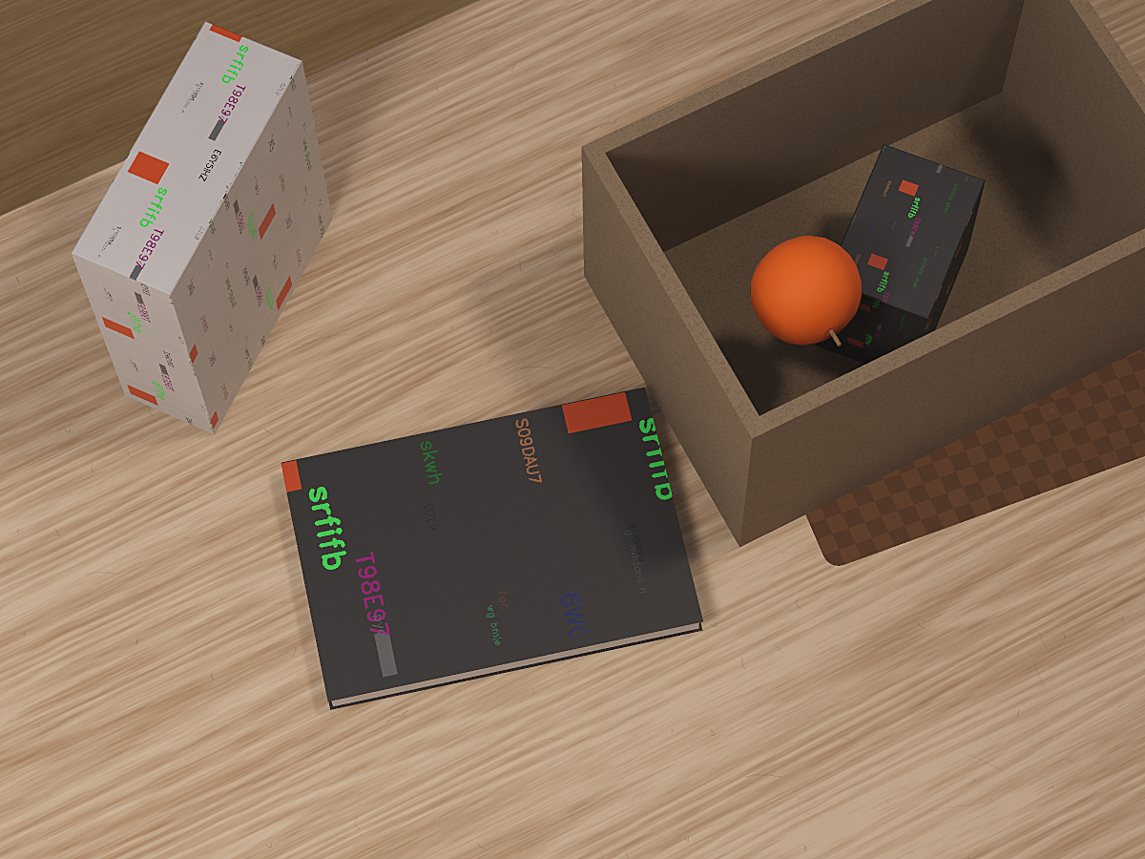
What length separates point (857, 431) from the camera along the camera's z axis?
171.0 cm

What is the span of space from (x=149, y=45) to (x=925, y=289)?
4.656ft

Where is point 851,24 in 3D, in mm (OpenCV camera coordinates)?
(159, -231, 1730)

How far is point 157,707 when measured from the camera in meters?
1.758

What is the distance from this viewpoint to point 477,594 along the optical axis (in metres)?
1.764

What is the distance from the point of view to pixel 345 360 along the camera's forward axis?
72.44 inches

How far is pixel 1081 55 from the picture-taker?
1.754 m

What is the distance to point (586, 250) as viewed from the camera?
1819mm

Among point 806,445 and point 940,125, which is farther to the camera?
point 940,125

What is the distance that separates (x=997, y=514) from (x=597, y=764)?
0.282 meters

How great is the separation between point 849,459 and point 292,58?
0.391m

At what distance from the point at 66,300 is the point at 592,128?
1.125 feet

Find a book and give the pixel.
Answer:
(489, 548)

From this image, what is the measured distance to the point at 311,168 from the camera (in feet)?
5.875

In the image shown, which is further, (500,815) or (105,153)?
(105,153)

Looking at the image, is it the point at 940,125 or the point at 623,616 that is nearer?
the point at 623,616

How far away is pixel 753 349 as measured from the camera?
1.836 meters

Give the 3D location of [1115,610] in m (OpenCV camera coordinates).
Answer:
(0.318, 0.106, 1.773)
